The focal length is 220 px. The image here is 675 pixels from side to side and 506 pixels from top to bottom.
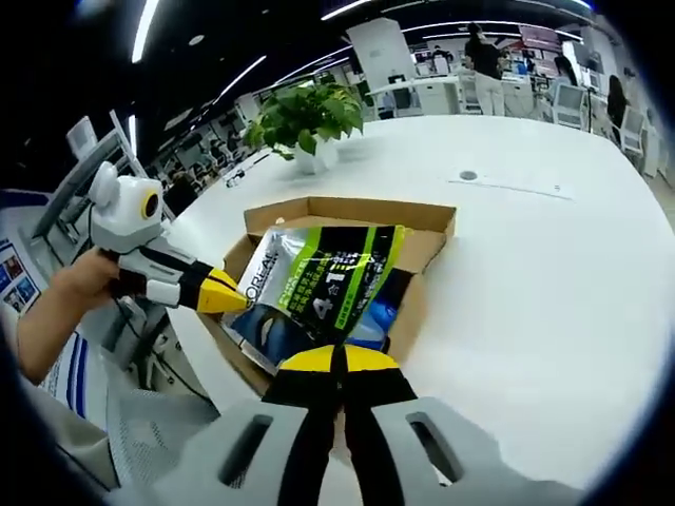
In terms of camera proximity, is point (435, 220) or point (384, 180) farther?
point (384, 180)

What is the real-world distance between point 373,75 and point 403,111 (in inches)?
63.58

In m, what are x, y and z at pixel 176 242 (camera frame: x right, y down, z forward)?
(-0.753, -0.028, 0.835)

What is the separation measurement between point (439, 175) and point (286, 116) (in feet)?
1.37

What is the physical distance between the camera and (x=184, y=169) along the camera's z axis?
4.79 meters

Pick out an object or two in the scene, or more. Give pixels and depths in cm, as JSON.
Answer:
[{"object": "box", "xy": [423, 237], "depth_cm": 28.1}]

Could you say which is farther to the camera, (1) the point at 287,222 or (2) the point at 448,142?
(2) the point at 448,142

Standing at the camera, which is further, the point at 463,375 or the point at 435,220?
the point at 435,220

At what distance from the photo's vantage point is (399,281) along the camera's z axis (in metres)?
0.20

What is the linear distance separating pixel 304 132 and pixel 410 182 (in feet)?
1.00

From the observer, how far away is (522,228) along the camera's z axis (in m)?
0.26

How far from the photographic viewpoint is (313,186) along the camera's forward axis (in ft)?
2.05

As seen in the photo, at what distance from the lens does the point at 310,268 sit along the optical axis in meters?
0.17

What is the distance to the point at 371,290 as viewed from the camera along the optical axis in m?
0.13

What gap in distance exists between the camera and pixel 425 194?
1.333 feet

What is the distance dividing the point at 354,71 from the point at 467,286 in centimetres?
610.8

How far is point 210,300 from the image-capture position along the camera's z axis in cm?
17.0

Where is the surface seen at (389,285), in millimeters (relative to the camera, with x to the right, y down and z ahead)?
(49, 35, 209)
